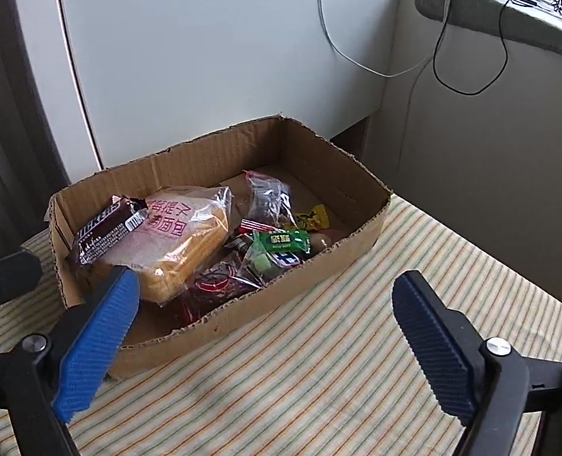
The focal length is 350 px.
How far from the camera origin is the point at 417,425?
0.695ft

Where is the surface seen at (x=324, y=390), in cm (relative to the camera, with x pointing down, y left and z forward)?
(11.8, -3.2, 23.4)

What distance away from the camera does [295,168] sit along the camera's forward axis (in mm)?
379

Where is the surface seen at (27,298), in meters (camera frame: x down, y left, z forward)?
(0.073, 0.225, 0.255)

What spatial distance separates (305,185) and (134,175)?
0.175 metres

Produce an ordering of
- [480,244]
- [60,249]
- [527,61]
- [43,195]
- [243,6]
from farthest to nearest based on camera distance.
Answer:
[480,244] > [527,61] > [43,195] > [243,6] > [60,249]

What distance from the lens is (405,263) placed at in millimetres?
310

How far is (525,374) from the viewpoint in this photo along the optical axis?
6.3 centimetres

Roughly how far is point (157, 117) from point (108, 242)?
18.2 centimetres

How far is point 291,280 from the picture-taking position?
239 millimetres

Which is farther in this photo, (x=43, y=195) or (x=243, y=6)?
(x=43, y=195)

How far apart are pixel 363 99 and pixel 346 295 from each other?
51.7cm

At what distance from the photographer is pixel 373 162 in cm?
84.6

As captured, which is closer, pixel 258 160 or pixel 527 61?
pixel 258 160

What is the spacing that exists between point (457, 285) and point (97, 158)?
1.218 feet

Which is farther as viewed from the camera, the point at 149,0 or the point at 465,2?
the point at 465,2

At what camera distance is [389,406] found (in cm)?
22.4

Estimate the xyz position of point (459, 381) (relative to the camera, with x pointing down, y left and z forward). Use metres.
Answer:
(0.039, -0.043, 0.073)

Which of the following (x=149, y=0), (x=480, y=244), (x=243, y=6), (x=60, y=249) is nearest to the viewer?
(x=60, y=249)

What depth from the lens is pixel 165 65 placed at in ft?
1.067

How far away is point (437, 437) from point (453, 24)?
0.643m

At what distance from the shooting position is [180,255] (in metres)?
0.233

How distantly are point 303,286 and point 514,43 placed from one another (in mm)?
564
